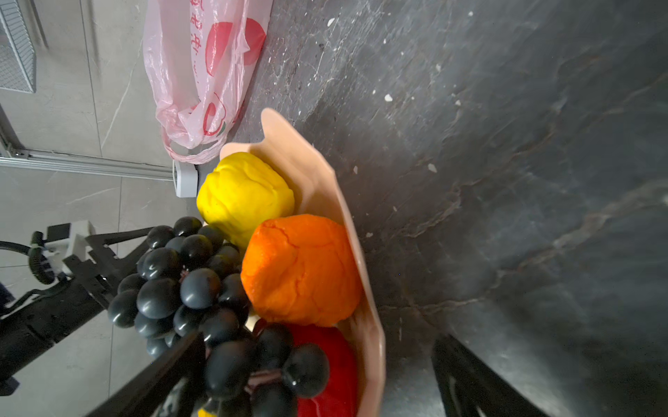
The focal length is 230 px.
Measured from the camera, the orange fruit located at 303,267 is 4 in away.
Between the yellow fruit located at 242,195 and the spot at 548,100, the one closer to the camera is the spot at 548,100.
The camera sees the spot at 47,363 at a depth of 21 in.
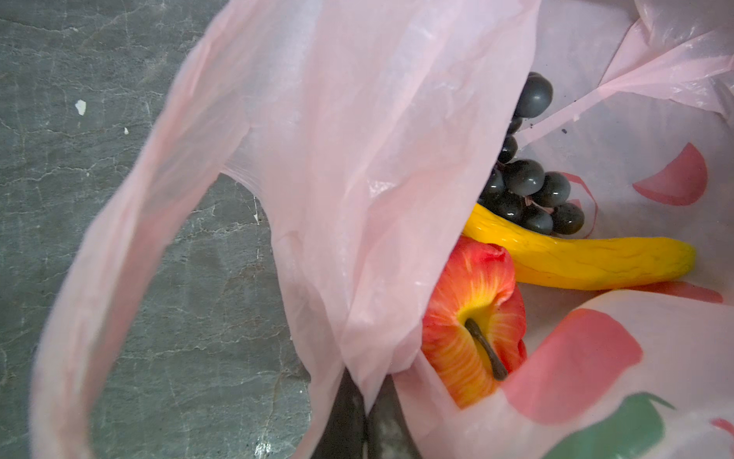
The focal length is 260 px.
Measured from the camera, the spot at 532,218 is 6 in away.
Between the red apple located at 476,315 and the yellow banana located at 579,263, the one closer to the camera is the red apple.
The camera sees the spot at 647,77 at a depth of 7 in.
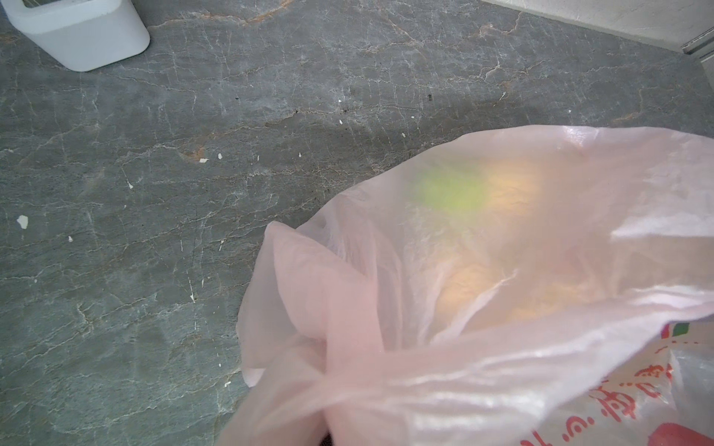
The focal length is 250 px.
Measured from the camera, the spot at 597,103 is 15 in away.
Between the spot at 164,45 and the spot at 64,323, the one closer to the camera is the spot at 64,323.
The camera sees the spot at 93,316 at a depth of 7 in.
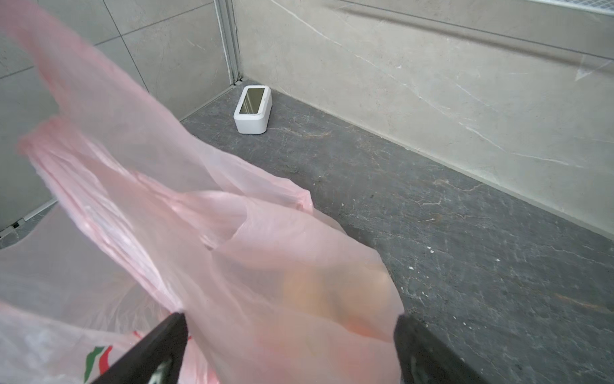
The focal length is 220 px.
Measured from the camera, the small white box located at 253,110 is 21 in away.
Between the spot at 459,53 and the spot at 475,301, the one closer to the camera is the spot at 475,301.
The camera sees the spot at 509,254 at a depth of 16 in.
